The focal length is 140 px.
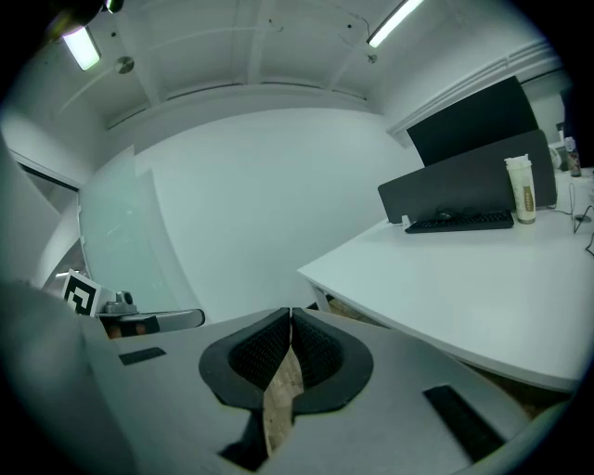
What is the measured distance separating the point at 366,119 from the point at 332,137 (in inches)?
46.99

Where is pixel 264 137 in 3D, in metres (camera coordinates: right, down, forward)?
(-0.346, -1.164, 1.407)

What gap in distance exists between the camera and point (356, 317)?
112.3 centimetres

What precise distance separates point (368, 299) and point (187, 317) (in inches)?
14.57

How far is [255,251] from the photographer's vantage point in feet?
4.353

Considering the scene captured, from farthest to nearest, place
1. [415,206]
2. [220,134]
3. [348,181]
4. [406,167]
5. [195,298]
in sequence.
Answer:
[406,167]
[348,181]
[220,134]
[195,298]
[415,206]

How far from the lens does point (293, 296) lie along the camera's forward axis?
1.430 metres

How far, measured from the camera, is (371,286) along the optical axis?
0.357m

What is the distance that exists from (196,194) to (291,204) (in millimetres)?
972

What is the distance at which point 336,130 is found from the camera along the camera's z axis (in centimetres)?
173.6

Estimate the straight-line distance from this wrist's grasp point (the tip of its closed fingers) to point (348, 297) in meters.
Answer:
0.319

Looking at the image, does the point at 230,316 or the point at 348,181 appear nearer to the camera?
the point at 230,316

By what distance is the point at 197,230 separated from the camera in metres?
1.172

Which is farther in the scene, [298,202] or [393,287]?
[298,202]

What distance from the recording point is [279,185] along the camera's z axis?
1.428 m

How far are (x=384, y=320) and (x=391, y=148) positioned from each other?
3.126m

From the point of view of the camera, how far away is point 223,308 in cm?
120.9

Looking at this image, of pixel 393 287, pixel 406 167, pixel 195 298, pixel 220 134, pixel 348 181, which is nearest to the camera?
pixel 393 287

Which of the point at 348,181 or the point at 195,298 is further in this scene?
the point at 348,181

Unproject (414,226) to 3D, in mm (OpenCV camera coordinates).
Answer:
(556, -54, 540)

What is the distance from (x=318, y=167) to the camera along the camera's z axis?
1585mm

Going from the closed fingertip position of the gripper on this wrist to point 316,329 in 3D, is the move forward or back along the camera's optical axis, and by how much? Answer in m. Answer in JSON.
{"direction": "back", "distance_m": 0.025}

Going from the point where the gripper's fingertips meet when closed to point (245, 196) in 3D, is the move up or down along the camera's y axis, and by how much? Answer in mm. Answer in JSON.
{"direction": "up", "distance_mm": 470}

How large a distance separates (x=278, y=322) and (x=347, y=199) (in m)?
1.810

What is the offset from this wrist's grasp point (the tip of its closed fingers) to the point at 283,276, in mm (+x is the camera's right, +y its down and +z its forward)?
(-109, 340, 1296)

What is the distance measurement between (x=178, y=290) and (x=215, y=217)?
2.648ft

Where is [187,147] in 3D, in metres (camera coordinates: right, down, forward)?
(-1.171, -0.994, 1.145)
